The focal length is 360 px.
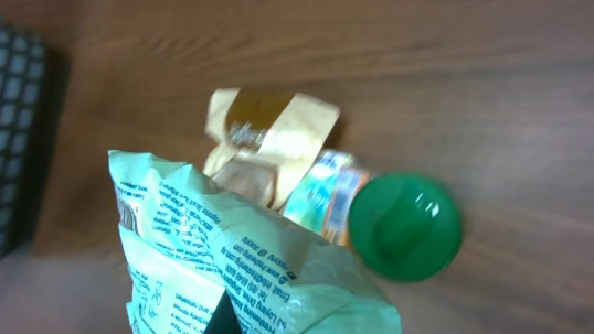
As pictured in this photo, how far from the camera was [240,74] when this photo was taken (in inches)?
15.38

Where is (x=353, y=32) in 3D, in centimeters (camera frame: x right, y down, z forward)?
(5.2, -12.4, 33.6)

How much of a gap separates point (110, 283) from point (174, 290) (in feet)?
1.38

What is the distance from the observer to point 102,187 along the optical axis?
0.48 metres

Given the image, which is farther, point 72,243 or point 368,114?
point 72,243

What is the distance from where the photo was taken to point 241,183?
0.34 meters

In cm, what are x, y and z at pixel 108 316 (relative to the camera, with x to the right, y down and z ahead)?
(-24.0, 19.1, 44.0)

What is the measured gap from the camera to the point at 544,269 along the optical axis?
0.814ft

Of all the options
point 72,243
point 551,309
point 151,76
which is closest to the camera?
point 551,309

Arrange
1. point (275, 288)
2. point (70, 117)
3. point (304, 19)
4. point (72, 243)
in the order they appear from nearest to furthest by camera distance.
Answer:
point (275, 288)
point (304, 19)
point (72, 243)
point (70, 117)

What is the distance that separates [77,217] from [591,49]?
587 mm

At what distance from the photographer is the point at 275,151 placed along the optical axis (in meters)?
0.30

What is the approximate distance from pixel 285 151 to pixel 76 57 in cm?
43.9

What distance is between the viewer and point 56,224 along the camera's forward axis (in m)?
0.52

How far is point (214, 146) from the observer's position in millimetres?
393

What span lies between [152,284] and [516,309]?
256 mm

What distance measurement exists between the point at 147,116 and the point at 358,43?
0.28 m

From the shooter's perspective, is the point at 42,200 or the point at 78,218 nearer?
the point at 78,218

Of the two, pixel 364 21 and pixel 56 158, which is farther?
pixel 56 158

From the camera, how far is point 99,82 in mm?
507

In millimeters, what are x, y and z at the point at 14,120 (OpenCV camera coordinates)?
(-395, -65, 483)

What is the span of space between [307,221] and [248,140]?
0.09 meters

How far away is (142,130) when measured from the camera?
0.45m
